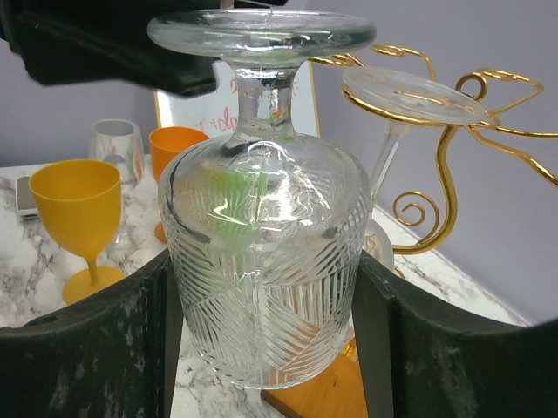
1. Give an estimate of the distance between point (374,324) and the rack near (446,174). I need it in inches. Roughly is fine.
8 in
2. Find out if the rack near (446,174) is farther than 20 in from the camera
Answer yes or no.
no
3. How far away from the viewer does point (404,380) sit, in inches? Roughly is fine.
3 in
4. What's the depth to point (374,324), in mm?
97 mm
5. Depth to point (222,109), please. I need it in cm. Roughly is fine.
68 cm
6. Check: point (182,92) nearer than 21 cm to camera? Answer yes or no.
yes
